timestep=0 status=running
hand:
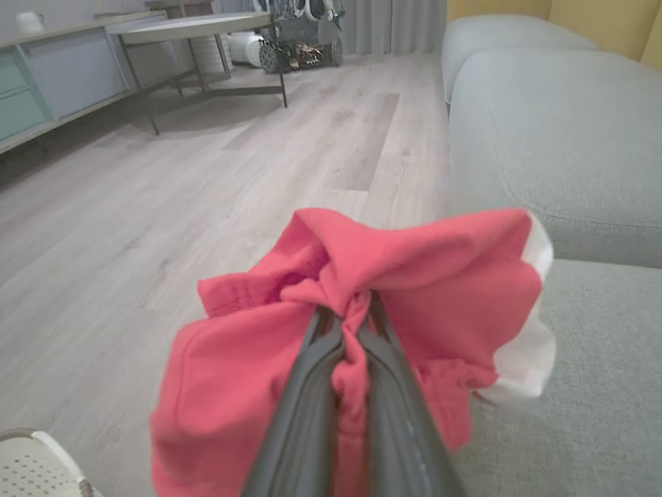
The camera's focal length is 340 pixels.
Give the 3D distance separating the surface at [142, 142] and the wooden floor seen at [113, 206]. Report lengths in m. 0.66
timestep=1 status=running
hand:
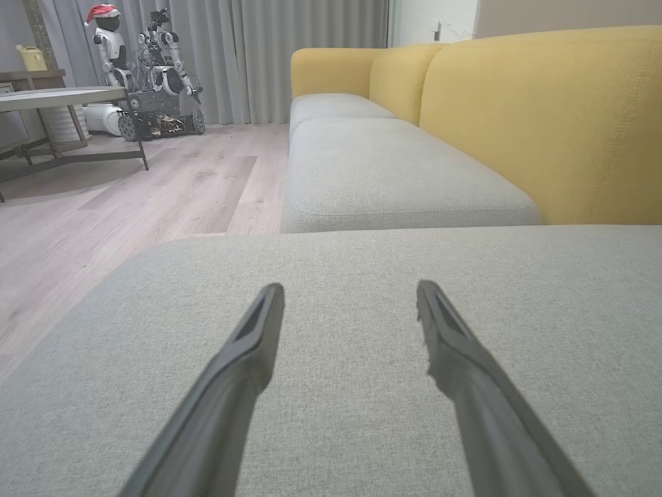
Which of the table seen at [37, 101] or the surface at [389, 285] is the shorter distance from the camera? surface at [389, 285]
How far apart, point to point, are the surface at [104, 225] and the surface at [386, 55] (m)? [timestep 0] 2.83
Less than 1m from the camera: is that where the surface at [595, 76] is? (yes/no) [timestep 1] Yes.
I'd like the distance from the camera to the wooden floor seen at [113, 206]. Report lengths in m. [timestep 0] 1.24
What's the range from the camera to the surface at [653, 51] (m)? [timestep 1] 0.54
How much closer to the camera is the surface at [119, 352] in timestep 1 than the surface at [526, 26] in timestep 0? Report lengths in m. 1.31
